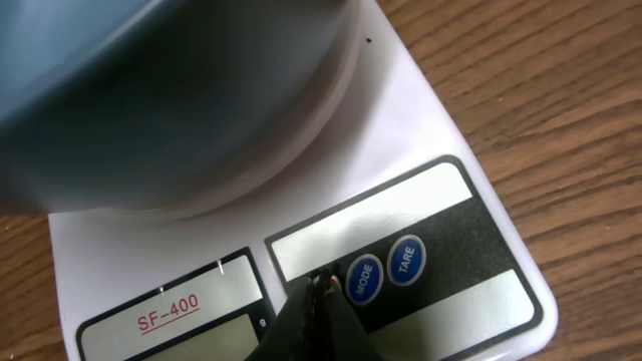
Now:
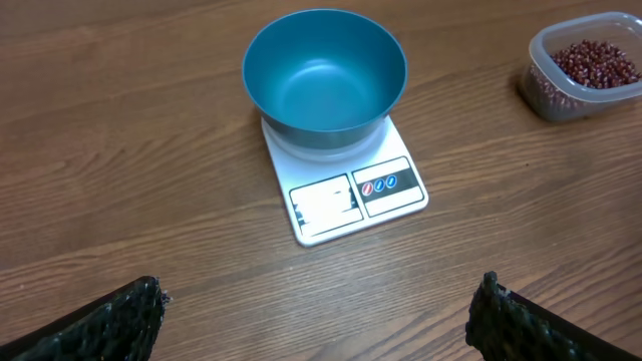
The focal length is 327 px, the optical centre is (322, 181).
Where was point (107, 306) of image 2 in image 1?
on the gripper
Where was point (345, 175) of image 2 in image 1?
[246, 257]
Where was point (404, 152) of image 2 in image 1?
[448, 143]
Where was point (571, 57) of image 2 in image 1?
out of view
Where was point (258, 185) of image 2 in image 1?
[53, 283]
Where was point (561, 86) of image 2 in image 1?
out of view
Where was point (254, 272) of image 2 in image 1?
out of view
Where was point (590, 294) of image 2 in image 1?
out of view
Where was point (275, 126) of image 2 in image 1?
out of view
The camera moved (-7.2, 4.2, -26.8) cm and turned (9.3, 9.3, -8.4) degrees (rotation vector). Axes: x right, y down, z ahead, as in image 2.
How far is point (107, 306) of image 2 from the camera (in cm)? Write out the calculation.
In image 1: it moves with the camera, so can't triangulate
Depth by eye ≈ 7.3 cm
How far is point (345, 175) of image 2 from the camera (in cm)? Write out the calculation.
In image 1: (246, 257)
Lens distortion: small
Corrected for the turn = (246, 257) rotated by (-9.3, -9.3, 8.4) degrees = (166, 304)
Parallax in x = 166 - 345 = -179 px
Pixels from centre = 166 - 322 = -156 px
Depth = (focal length × move right - pixels from centre × move ahead) / parallax = (327 × (-7.2) - (-156) × (-26.8)) / (-179) = (-2354.4 - 4180.8) / (-179) = -6535.2 / (-179) = 36.5 cm
